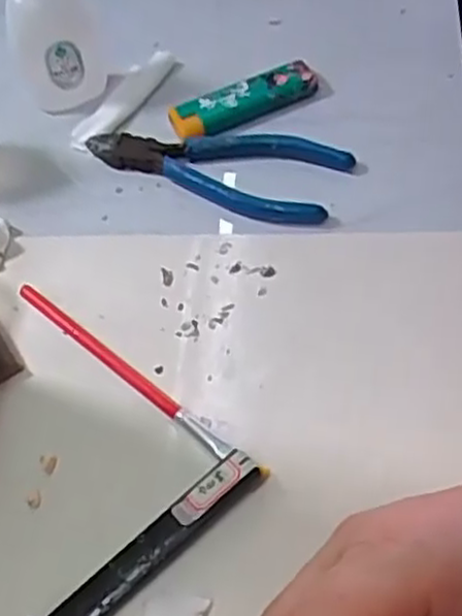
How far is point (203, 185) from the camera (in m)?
0.361
